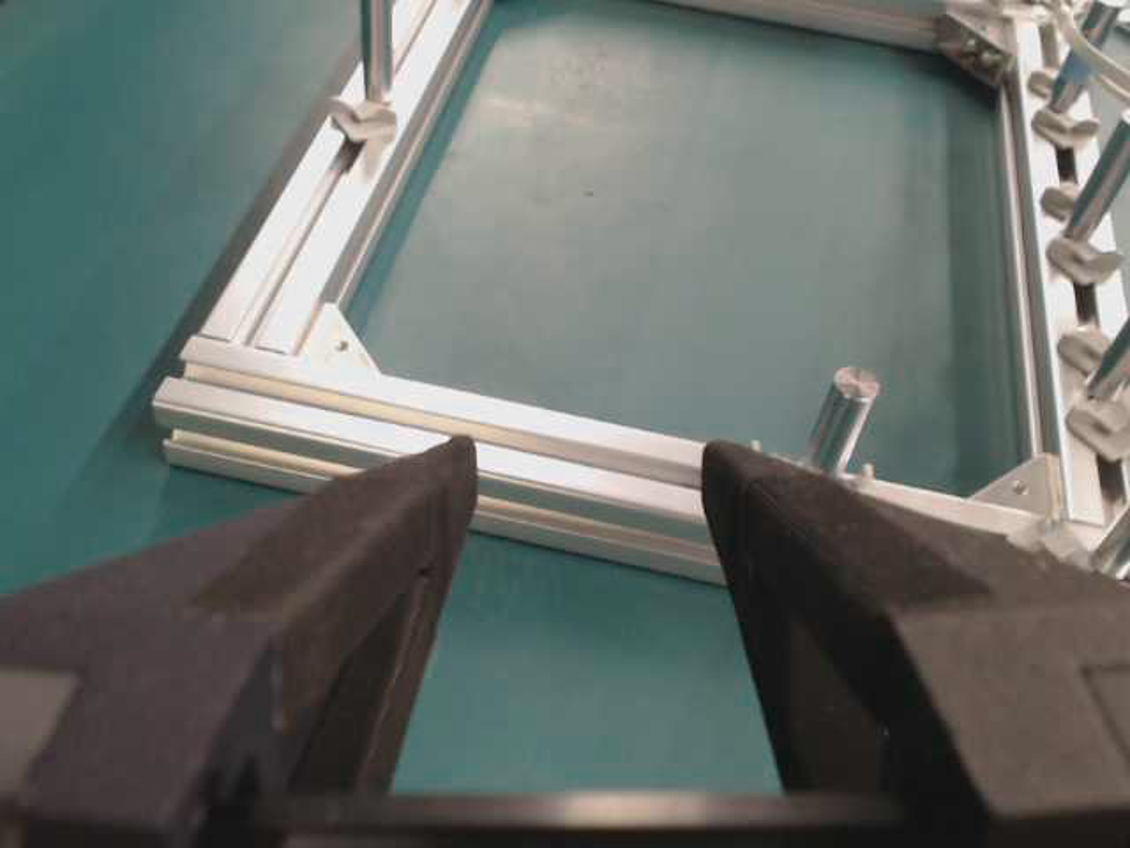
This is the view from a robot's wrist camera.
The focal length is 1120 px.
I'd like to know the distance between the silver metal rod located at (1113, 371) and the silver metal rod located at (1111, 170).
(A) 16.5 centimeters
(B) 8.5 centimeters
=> B
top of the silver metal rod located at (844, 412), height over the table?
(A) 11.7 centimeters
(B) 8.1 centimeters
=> B
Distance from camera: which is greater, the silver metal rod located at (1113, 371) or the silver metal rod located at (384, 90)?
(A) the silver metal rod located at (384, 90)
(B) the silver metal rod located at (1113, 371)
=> A
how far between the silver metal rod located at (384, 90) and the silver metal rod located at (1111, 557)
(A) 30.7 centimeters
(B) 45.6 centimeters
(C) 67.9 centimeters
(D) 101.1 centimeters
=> A
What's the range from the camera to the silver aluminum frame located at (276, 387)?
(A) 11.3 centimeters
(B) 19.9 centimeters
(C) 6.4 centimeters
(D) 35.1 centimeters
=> D
